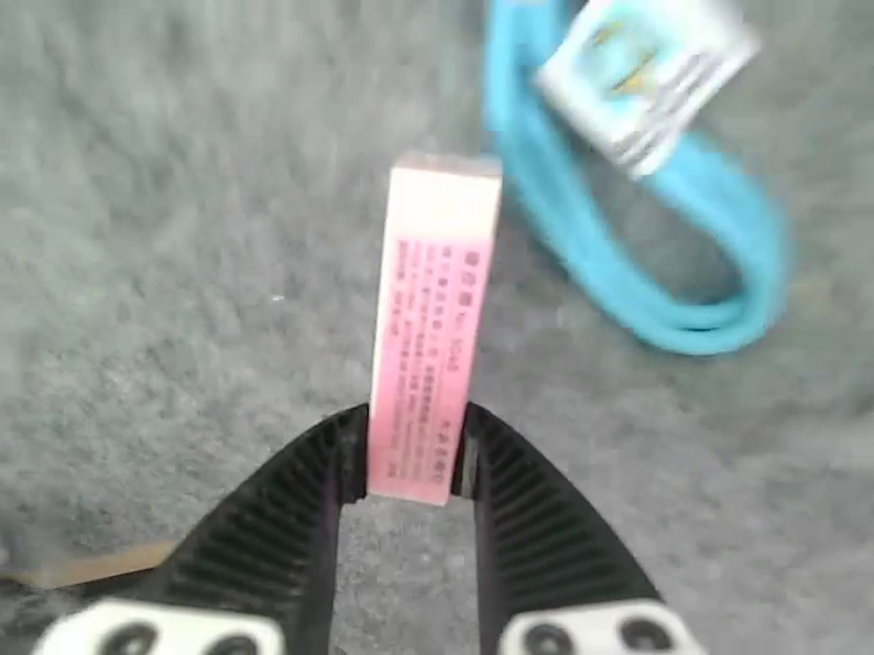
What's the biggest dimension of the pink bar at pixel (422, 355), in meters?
0.069m

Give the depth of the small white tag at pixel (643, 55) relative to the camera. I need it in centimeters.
11.2cm

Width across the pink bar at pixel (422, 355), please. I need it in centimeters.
1.8cm

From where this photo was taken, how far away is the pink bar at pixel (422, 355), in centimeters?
11.3cm

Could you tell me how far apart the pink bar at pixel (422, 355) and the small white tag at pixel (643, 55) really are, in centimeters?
6.8cm

